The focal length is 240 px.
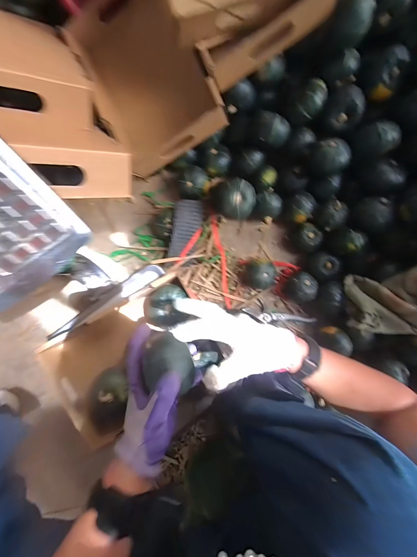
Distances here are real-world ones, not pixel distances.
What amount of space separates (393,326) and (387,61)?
49.9 centimetres

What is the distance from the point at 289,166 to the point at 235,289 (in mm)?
323

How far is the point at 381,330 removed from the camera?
499mm

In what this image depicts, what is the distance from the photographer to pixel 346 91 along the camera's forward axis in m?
0.454

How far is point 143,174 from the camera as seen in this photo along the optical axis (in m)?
0.530

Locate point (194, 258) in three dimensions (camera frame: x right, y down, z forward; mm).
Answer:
(-35, -50, 603)

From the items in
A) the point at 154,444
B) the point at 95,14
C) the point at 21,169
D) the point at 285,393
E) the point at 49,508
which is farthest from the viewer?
the point at 49,508

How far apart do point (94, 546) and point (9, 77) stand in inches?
23.72

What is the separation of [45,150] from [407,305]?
0.660 meters

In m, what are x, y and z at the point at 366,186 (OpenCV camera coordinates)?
(0.336, -0.197, 0.505)

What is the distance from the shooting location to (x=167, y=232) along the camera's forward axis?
547 mm

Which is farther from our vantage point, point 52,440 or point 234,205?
point 52,440

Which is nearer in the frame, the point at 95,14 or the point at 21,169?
the point at 21,169

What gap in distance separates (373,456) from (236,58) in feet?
1.914

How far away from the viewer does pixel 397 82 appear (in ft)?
1.448

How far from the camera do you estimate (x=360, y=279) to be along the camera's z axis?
0.527 metres

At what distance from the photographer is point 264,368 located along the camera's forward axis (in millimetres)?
326

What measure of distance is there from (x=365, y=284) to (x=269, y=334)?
0.318 meters

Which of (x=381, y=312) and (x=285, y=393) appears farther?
(x=381, y=312)

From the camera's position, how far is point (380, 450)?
19.3 cm

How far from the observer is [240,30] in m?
0.393

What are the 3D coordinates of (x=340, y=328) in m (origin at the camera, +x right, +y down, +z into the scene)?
(0.306, 0.114, 0.551)

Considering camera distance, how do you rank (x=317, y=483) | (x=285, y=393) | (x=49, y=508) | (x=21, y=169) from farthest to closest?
(x=49, y=508) > (x=285, y=393) > (x=21, y=169) > (x=317, y=483)
